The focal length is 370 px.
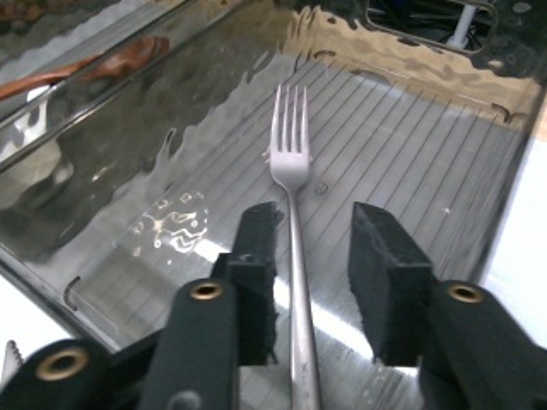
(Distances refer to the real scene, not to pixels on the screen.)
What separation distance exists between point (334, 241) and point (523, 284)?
0.09 metres

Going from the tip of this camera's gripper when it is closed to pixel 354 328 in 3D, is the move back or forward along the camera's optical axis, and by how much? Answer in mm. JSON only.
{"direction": "forward", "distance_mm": 57}

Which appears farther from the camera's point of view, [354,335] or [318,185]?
[318,185]

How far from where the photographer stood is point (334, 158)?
0.751ft

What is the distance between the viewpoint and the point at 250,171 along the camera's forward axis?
22.5 centimetres

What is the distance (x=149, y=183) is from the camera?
0.658 feet

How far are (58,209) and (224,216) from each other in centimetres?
8.1

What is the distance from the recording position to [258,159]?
0.755ft

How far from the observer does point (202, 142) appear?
224 mm

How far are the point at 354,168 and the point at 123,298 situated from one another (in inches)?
5.75

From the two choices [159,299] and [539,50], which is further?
[539,50]

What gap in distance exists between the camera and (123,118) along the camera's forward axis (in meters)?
0.16

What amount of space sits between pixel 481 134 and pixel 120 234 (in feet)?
0.74

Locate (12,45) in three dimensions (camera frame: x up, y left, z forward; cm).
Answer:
(12.4, 20.2, 28.8)

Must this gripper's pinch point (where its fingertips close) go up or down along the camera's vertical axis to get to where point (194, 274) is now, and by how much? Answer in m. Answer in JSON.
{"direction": "down", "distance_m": 0.029}

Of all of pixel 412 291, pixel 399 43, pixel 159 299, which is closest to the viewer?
pixel 412 291

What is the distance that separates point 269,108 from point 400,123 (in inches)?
3.50

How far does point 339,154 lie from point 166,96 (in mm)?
107

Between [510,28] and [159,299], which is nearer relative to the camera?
[159,299]

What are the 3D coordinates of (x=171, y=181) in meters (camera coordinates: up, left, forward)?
(0.013, 0.059, 0.216)

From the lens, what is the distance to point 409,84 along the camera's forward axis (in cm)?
26.4

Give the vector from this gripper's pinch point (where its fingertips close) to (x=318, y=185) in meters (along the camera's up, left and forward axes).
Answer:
(0.018, -0.017, 0.105)

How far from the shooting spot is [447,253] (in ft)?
0.62

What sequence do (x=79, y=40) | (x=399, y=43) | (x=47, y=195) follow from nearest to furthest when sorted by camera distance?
(x=47, y=195) < (x=399, y=43) < (x=79, y=40)

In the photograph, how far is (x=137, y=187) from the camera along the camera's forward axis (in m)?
0.19

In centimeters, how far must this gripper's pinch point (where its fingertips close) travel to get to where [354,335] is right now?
8.1

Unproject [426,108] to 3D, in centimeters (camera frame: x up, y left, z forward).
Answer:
(6.6, -10.5, 25.3)
